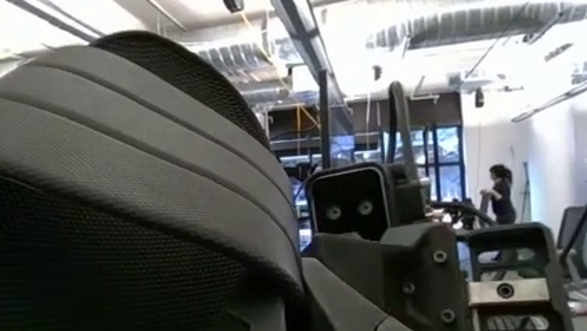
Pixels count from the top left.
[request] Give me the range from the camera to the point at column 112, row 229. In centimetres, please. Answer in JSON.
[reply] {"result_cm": 10.5}
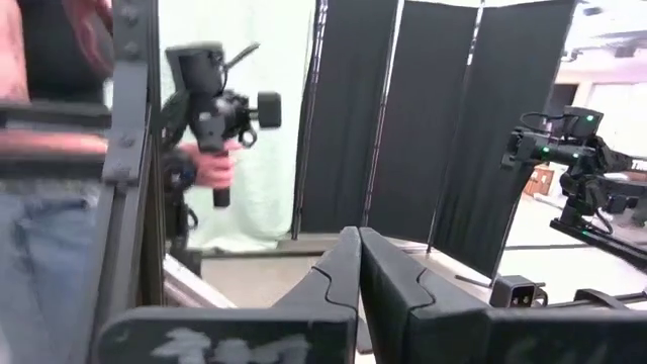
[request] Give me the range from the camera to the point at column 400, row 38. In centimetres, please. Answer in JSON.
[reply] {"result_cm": 192.1}
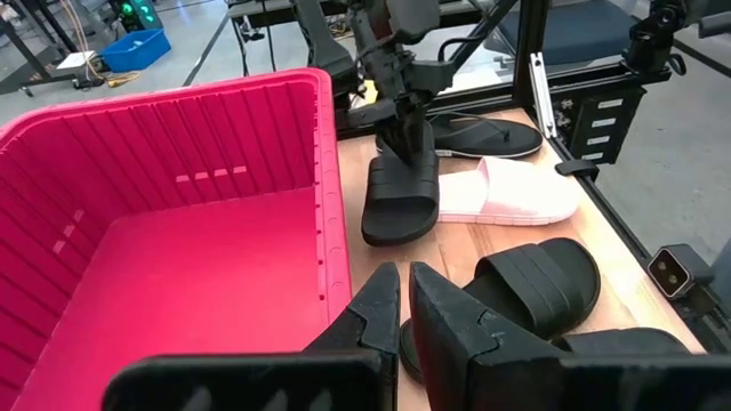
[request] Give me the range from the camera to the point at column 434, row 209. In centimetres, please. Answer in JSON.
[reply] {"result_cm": 49.9}
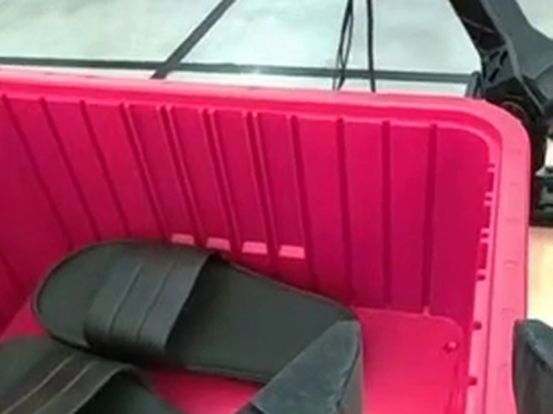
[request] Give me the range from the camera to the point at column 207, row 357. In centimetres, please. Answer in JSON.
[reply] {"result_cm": 51.0}
